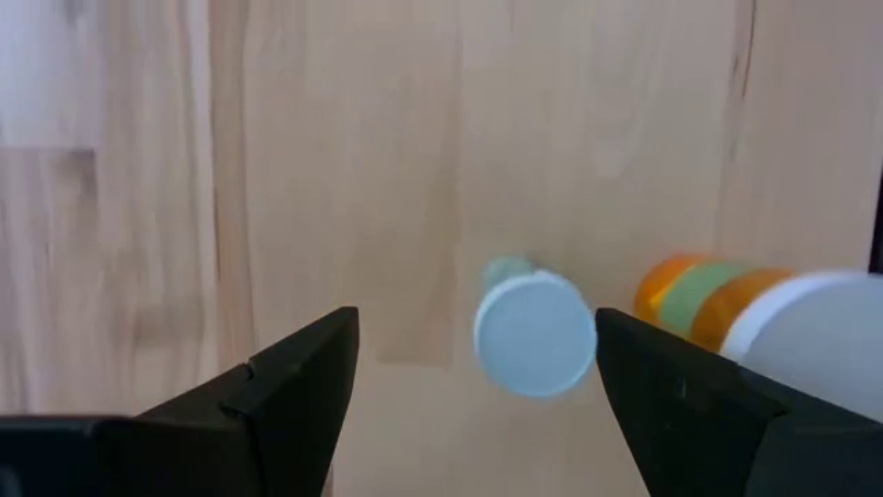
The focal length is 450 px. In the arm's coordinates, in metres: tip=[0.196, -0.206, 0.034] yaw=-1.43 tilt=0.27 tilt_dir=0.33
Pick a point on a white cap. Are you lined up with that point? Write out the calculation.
White cap: at (534, 319)
Spot straight below the gripper: (485, 329)
Error right in the picture ≈ 0.011 m
Error up in the picture ≈ 0.005 m
Picture right, in the arm's axes = (cos(yaw), sin(yaw)) = (cos(-1.43), sin(-1.43)) = (0.140, -0.990)
Picture up, in the arm's axes = (-sin(yaw), cos(yaw)) = (0.990, 0.140)
Move = error right × picture right + error up × picture up = 0.011 × (0.140, -0.990) + 0.005 × (0.990, 0.140) = (0.006, -0.010) m
Goal = tip + move = (0.196, -0.206) + (0.006, -0.010) = (0.202, -0.216) m
Length of the move = √(0.006² + (-0.010)²) = 0.012 m
Lined up (within 0.02 m)? 0.012 < 0.02, so yes
